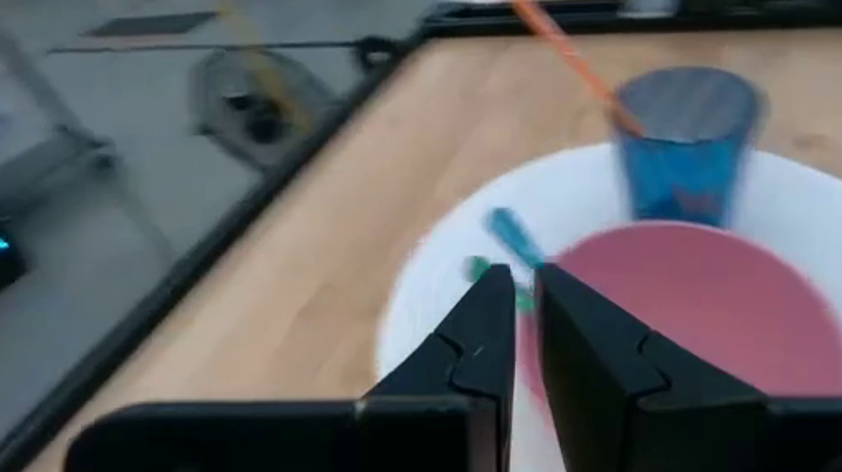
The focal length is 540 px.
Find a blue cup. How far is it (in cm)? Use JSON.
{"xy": [692, 106], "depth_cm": 34.9}
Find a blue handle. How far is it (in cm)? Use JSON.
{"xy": [502, 221], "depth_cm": 29.5}
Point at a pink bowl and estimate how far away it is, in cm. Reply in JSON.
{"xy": [685, 274], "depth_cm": 30.1}
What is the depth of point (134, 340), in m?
0.415
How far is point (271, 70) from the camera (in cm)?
170.6
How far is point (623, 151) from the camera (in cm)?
33.3
